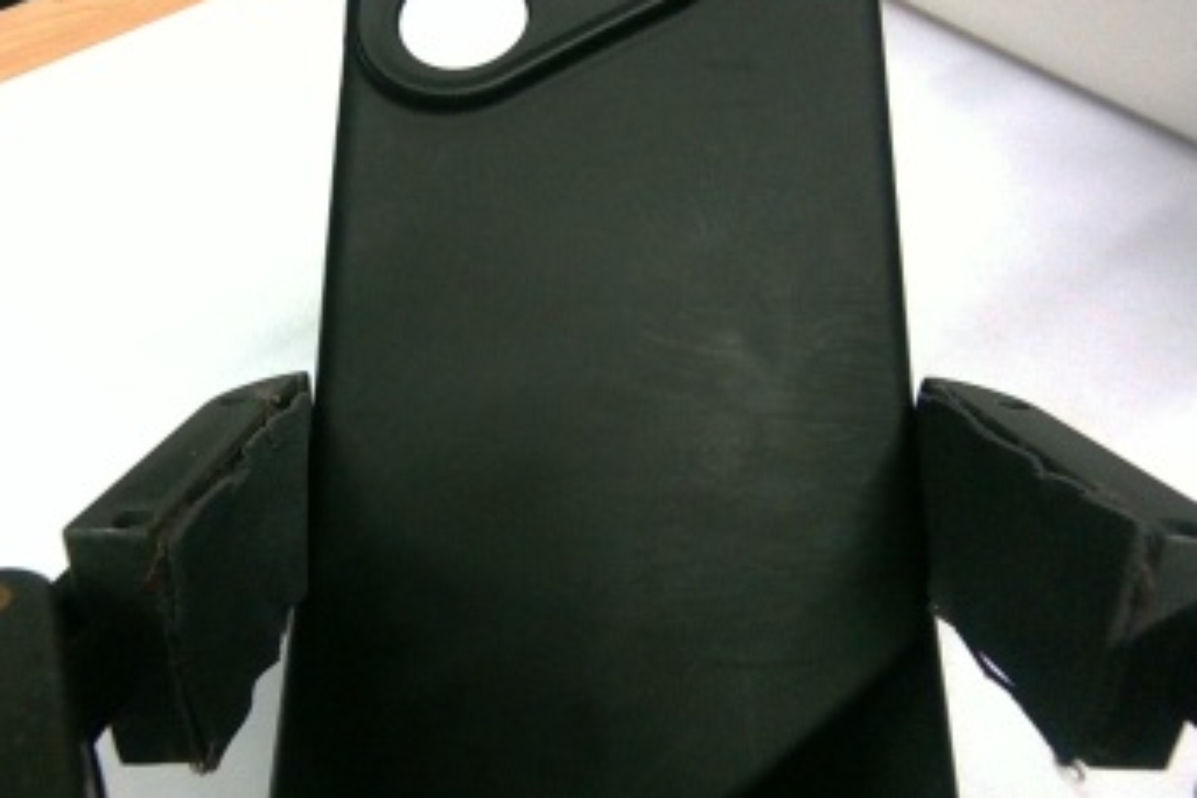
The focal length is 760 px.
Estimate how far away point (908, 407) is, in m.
0.097
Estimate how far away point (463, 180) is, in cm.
11.1
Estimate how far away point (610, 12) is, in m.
0.118
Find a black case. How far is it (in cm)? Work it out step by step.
Position in the image: (614, 621)
Opposite edges: (320, 393), (908, 393)
Span in the image = 908 − 320 = 588 px
Physical span ≈ 7.7 cm
Depth = focal length × physical span / span in the image = 760 × 7.7 / 588 = 10.0 cm
